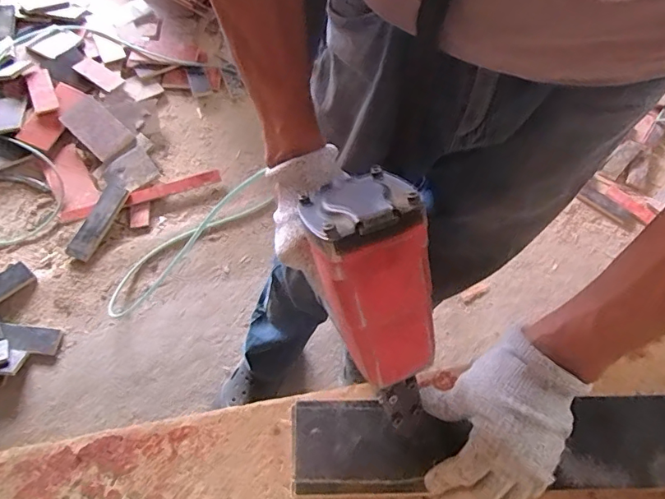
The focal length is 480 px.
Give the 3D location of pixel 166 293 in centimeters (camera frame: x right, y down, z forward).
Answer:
(-43.2, 11.5, 124.0)

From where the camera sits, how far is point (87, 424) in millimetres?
1075

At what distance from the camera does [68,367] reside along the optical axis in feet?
3.71

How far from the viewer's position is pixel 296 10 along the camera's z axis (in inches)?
15.00

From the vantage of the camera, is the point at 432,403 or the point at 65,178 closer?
the point at 432,403

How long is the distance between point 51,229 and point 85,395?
0.49 meters

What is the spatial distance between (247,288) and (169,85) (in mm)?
808

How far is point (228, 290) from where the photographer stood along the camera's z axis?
4.100ft

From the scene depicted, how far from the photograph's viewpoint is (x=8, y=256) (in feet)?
4.13

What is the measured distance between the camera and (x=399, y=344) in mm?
350

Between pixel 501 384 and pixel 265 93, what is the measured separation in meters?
0.30

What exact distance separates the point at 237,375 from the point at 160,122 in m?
0.87

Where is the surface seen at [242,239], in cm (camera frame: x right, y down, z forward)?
(-25.1, -2.8, 132.1)

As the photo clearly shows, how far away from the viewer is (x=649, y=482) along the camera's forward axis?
44.7 centimetres

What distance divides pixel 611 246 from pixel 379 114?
1.17 metres

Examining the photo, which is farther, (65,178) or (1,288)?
(65,178)

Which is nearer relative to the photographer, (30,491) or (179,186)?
(30,491)

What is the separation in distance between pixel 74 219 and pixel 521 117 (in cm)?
127.1

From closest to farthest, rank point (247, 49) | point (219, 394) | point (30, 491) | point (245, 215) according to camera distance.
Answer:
point (247, 49) < point (30, 491) < point (219, 394) < point (245, 215)

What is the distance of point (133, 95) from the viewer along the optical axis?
5.050ft

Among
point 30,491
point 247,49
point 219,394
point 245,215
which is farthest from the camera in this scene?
point 245,215

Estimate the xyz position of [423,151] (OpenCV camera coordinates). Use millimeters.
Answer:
(97, -105, 514)

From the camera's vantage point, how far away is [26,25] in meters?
1.66
